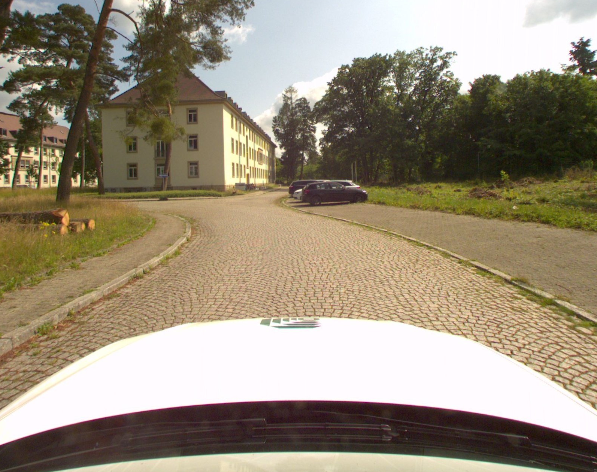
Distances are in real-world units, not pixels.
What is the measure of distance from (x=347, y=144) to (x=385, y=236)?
61866mm

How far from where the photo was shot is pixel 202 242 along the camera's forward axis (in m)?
9.42

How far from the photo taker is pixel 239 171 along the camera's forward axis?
55800 millimetres

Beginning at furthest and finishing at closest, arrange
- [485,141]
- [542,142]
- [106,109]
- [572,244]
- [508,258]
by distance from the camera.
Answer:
1. [485,141]
2. [542,142]
3. [106,109]
4. [572,244]
5. [508,258]

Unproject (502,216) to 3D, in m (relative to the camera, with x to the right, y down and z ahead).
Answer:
(7.23, -0.73, 13.27)

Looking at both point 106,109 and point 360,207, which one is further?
point 106,109

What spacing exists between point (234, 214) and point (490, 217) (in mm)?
10592

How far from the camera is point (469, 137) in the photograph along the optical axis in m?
68.4

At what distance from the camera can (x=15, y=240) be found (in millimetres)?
6411

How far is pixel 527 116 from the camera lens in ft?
173

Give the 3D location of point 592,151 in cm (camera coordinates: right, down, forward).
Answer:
(4017, -1156, 5020)

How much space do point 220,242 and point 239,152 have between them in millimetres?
48486

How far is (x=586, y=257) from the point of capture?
6.96 meters

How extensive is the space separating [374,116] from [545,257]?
52848mm

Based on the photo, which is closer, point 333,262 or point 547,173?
point 333,262

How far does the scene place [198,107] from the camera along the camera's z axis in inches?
1786

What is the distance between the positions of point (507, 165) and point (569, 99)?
1140 centimetres

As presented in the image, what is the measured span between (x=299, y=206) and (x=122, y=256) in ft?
50.9

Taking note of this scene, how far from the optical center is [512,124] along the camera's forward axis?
5256cm

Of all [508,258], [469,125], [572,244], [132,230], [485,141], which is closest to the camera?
[508,258]

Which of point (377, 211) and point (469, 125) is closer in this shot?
point (377, 211)

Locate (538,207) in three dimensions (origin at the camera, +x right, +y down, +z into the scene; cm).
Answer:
(835, -104, 1304)

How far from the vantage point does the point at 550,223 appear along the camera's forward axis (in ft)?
37.2
